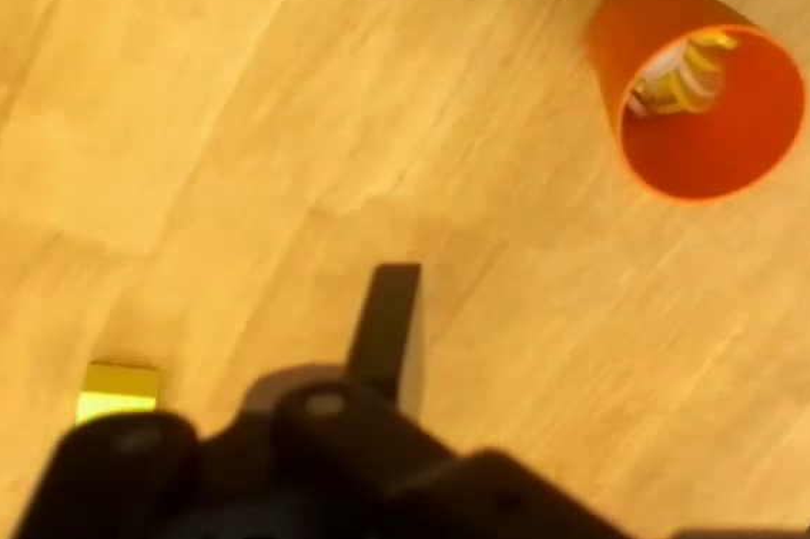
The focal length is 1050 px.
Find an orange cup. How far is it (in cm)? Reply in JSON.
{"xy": [698, 153], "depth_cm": 43.8}
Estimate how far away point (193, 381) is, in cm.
53.1
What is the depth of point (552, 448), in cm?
60.6
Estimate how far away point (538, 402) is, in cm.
58.4
